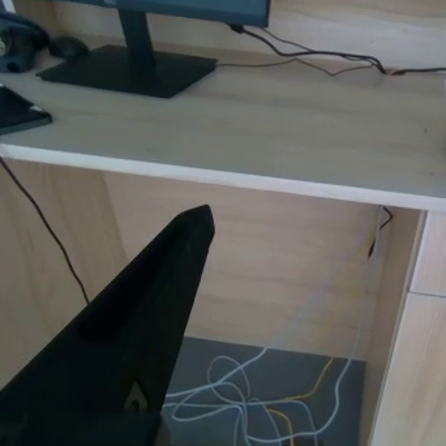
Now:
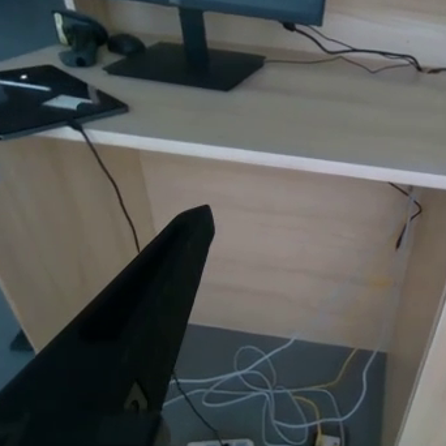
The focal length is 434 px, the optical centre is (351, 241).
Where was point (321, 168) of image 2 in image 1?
[254, 184]
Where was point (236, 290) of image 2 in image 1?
[208, 299]
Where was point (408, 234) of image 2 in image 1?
[379, 242]
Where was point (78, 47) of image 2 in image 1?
[12, 51]
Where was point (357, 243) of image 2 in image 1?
[329, 250]
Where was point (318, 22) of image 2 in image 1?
[265, 24]
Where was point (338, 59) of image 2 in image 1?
[293, 61]
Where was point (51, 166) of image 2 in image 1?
out of view
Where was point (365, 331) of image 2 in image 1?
[342, 340]
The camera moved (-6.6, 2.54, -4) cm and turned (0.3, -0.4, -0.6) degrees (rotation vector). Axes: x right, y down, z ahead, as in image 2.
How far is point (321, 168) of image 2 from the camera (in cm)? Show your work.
In image 1: (254, 184)
Lens distortion: small
Corrected for the turn = (254, 184) rotated by (-0.3, 0.4, 0.6) degrees = (258, 185)
Parallax in x = 258 - 321 = -63 px
Pixels from centre = 258 - 351 = -93 px
Depth = (focal length · move right - pixels from centre · move ahead) / parallax = (434 · (-6.6) - (-93) · (-4)) / (-63) = (-2864.4 - 372) / (-63) = -3236.4 / (-63) = 51.4 cm
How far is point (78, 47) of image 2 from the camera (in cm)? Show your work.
In image 1: (12, 51)
Lens distortion: too large to triangulate
Estimated depth ≈ 68.7 cm
